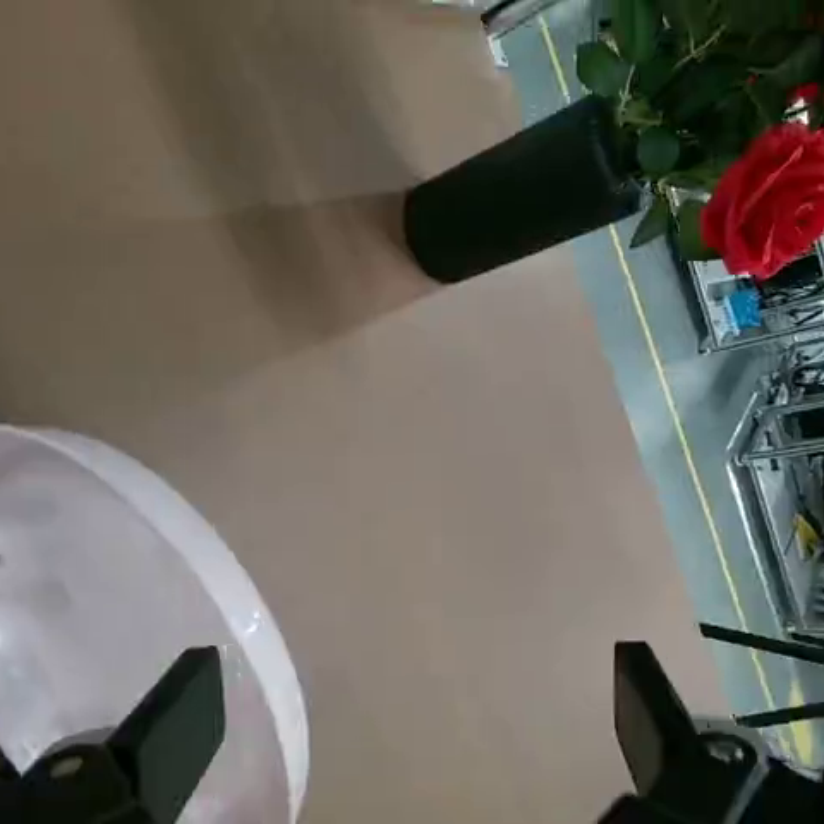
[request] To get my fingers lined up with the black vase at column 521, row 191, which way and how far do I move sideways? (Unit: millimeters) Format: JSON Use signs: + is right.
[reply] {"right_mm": 52}
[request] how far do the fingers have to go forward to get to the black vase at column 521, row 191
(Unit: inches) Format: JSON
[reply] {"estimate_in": 15.0}
